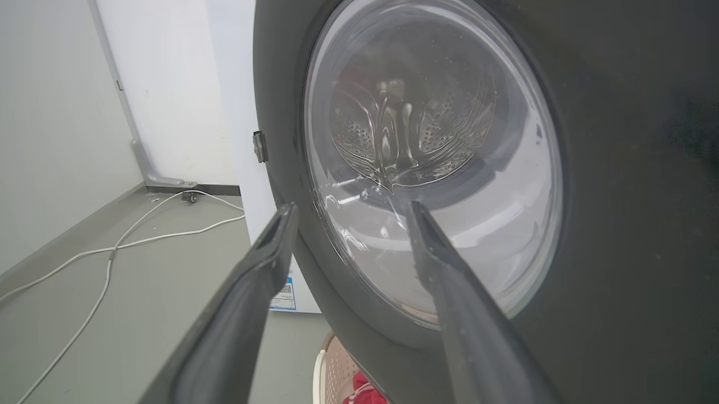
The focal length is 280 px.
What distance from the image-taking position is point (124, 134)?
40.65 inches

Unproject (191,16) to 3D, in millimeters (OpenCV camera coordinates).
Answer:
(-525, -567, 856)

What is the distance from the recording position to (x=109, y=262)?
846 mm

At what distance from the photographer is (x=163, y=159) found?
1129 mm

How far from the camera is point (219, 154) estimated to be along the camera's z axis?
111.2 centimetres

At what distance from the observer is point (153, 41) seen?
2.953 ft

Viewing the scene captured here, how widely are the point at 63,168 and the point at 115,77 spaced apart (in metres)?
0.37

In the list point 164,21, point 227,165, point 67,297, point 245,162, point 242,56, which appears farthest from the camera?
point 227,165

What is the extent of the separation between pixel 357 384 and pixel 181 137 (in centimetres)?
106.8

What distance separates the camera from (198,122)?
1044 mm

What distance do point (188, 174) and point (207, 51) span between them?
0.52 meters

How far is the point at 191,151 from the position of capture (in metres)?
1.11

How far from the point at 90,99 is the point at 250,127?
87.0cm

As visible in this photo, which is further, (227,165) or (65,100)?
(227,165)

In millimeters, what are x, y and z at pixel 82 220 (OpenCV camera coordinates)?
(-933, 91, 903)

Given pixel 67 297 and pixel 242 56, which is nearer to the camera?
pixel 242 56

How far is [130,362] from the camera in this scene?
0.57 m

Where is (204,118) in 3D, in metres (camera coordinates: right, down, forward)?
(-0.576, -0.286, 1.035)

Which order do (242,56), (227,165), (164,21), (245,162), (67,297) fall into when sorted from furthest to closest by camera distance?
(227,165)
(164,21)
(67,297)
(245,162)
(242,56)

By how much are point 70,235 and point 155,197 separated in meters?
0.35

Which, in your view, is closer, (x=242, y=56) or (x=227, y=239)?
(x=242, y=56)

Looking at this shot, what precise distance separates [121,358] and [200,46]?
91.3cm

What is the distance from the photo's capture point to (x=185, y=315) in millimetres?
685
